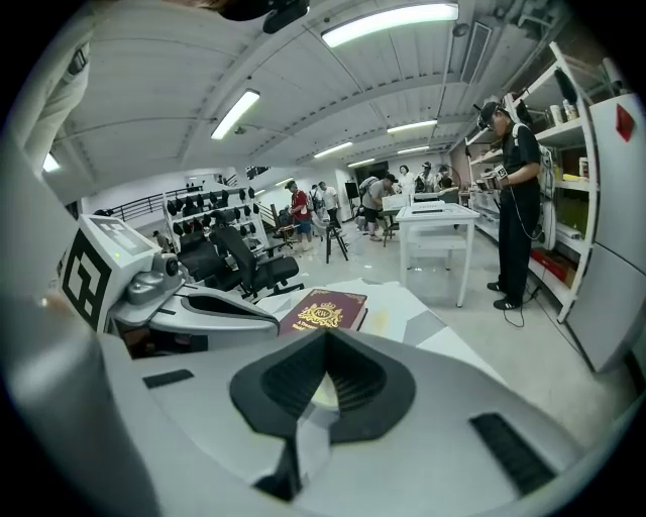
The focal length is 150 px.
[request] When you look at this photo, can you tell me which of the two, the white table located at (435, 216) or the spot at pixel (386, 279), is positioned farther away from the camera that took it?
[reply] spot at pixel (386, 279)
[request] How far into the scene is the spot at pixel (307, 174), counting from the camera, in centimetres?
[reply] 510.5
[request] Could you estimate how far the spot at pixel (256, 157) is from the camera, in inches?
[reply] 139.8
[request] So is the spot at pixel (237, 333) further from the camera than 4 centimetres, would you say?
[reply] yes
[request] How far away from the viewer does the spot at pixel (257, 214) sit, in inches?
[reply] 142.9
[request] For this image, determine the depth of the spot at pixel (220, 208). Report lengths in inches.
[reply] 110.5
